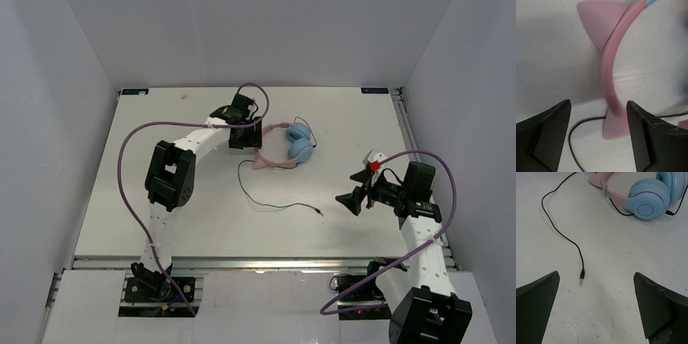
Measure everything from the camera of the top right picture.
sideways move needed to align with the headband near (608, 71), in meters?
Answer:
0.012 m right
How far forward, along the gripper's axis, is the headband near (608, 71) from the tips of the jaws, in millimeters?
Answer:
37 mm
